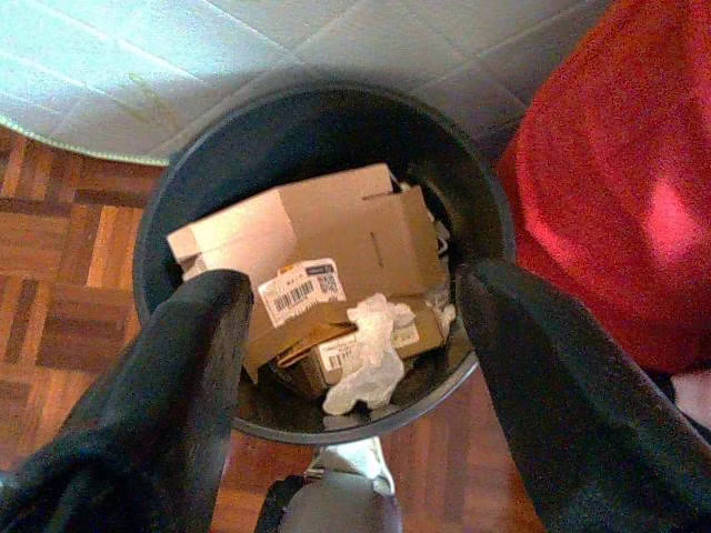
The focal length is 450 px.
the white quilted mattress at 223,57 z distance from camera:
38.3 cm.
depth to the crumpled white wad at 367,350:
40.6 cm.
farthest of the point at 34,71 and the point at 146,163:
The point at 146,163.
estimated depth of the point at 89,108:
51.7 cm.
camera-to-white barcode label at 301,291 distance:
44.1 cm.
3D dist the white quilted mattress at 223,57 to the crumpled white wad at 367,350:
28.7 cm.
